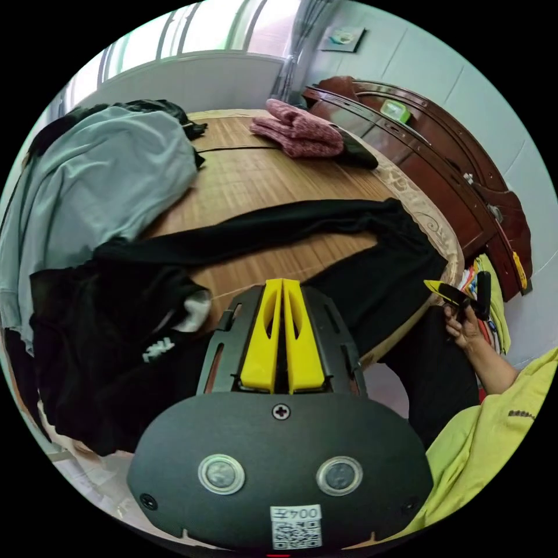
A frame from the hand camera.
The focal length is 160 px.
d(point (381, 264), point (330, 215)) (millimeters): 182
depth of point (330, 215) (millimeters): 398
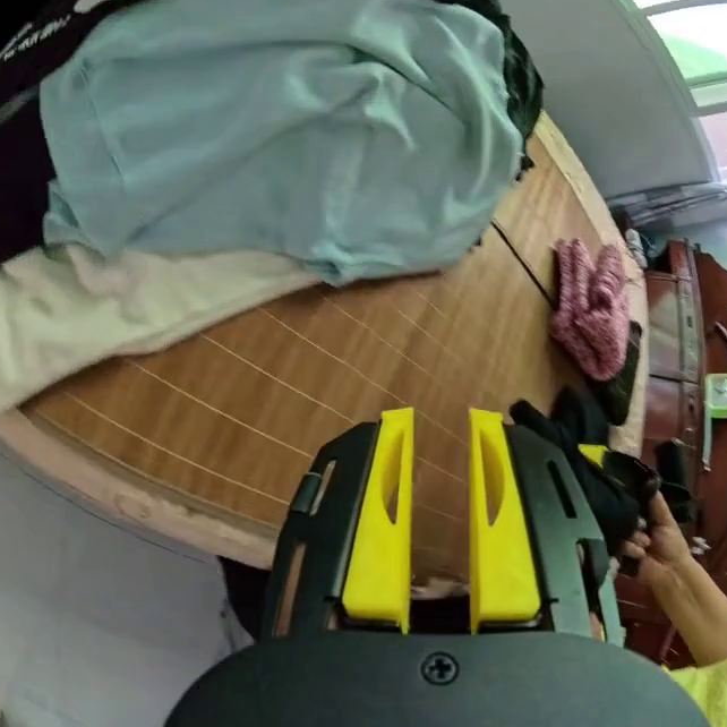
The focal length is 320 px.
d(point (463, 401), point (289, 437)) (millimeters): 323
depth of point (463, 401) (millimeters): 561
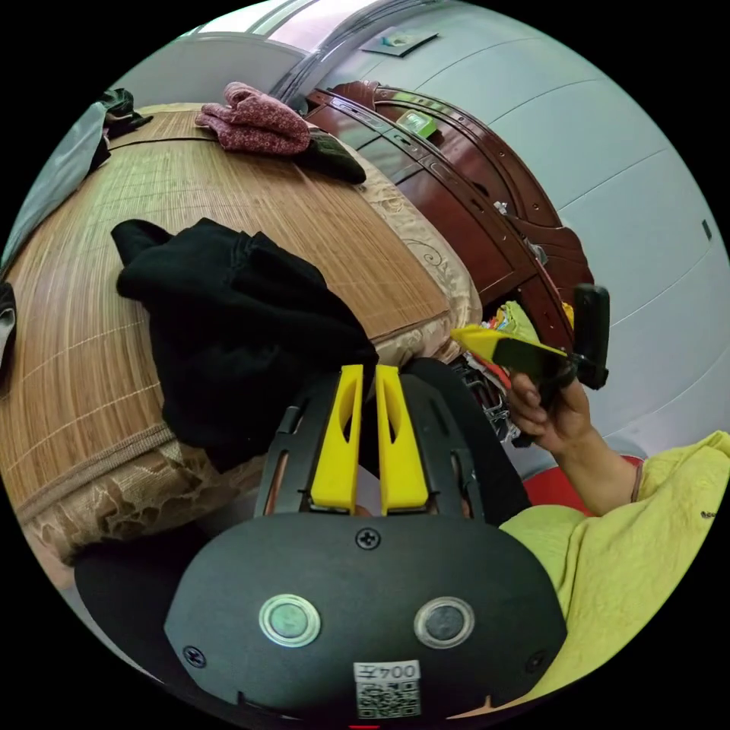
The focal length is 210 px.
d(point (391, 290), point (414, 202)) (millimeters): 636
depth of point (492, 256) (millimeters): 679
